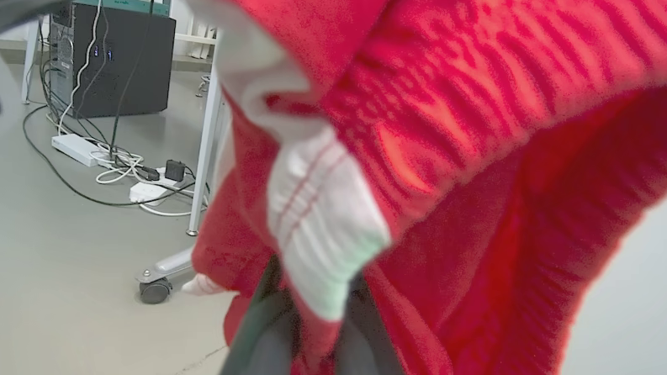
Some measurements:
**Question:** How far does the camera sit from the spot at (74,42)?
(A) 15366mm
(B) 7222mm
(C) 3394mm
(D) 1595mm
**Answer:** D

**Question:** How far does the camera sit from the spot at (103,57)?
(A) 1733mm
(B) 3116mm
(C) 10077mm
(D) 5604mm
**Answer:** A

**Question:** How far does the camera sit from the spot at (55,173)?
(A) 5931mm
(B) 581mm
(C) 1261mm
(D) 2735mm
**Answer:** C

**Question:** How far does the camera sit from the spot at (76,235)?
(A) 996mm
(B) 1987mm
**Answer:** A

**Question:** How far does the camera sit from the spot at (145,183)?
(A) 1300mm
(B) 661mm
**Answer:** A

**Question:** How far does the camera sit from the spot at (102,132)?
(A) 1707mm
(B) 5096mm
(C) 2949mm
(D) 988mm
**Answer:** A

